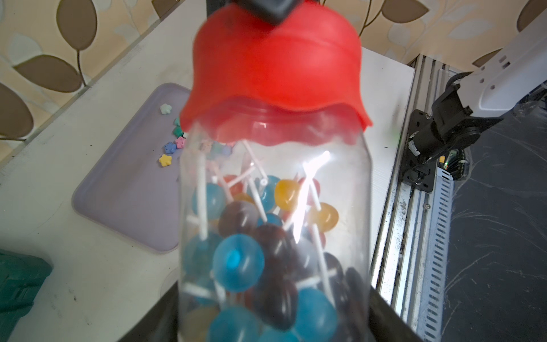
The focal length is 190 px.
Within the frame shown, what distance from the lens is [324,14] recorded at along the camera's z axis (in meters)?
0.058

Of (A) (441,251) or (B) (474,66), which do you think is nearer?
(A) (441,251)

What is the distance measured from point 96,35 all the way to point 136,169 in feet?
1.078

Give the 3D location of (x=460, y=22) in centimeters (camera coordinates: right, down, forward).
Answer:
(47.6, -35.0, 48.3)

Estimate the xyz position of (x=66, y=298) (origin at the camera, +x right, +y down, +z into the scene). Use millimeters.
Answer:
(-324, 188, 299)

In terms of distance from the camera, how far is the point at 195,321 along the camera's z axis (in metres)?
0.061

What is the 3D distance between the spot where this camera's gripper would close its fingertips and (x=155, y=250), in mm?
319

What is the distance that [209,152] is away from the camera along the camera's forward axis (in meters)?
0.066

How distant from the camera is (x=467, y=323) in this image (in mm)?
324

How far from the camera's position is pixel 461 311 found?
330mm

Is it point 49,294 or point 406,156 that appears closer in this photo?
point 49,294

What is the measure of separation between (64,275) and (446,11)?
953mm

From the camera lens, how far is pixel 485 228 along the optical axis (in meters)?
0.388

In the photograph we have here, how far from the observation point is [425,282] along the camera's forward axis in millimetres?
343

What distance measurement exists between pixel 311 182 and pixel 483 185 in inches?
22.83

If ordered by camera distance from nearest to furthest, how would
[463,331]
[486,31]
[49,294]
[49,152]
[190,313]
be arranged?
[190,313]
[49,294]
[463,331]
[49,152]
[486,31]

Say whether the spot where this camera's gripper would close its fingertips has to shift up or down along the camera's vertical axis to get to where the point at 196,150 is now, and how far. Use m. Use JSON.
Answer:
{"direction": "up", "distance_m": 0.057}

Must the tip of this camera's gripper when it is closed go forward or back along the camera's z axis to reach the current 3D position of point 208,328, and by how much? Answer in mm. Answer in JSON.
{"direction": "back", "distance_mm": 35}

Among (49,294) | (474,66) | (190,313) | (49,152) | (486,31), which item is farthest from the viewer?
(474,66)

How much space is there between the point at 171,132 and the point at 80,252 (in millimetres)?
249

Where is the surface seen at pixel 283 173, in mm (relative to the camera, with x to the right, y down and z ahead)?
(3, 1, 64)

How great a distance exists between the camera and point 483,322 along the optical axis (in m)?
0.327

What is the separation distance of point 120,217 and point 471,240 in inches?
26.40

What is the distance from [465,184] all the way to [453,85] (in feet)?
0.755

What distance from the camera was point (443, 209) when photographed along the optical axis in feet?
1.299

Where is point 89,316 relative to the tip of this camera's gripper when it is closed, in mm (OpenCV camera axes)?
(-282, 160, 198)

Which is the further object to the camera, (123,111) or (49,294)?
(123,111)
